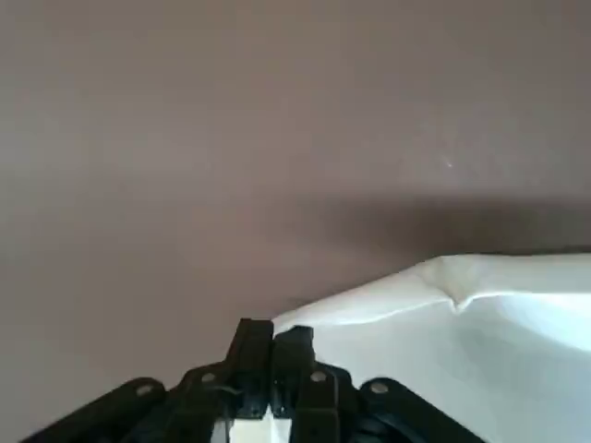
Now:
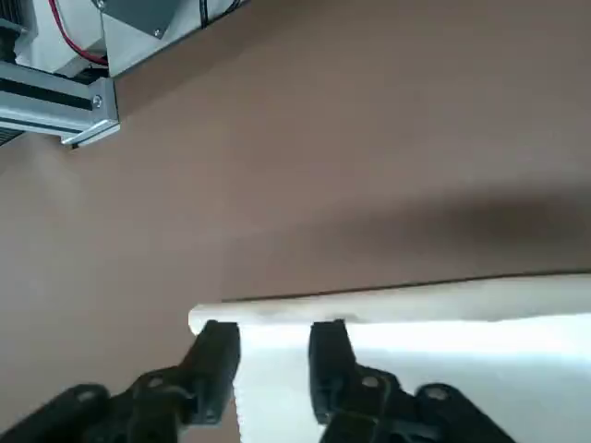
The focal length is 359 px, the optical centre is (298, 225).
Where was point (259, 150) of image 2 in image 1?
out of view
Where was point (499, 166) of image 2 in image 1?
[404, 14]
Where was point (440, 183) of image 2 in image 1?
[354, 24]
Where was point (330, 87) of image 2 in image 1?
out of view
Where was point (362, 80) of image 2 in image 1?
out of view
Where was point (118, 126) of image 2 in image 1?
out of view
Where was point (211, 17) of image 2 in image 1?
out of view
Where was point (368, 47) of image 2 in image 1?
out of view
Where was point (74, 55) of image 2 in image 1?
out of view
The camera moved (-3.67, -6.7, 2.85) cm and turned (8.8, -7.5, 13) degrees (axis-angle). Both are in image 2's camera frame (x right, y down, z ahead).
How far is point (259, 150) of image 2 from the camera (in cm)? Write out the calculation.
Same point in image 1: out of view, so can't triangulate
Depth by eye ≈ 23.6 cm
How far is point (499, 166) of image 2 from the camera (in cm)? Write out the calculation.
Same point in image 1: (404, 14)
Lens distortion: small
Without the rotation = (404, 14) rotated by (-8.8, 7.5, -13) degrees = (403, 54)
Shift in y = 54 − 166 = -112 px
Pixels from centre = 54 − 225 = -171 px
Depth = (focal length × move down − pixels from centre × move ahead) ÷ shift = (359 × (-6.7) − (-171) × 2.85) ÷ (-112) = (-2405.3 − (-487.35)) ÷ (-112) = -1917.95 ÷ (-112) = 17.1 cm
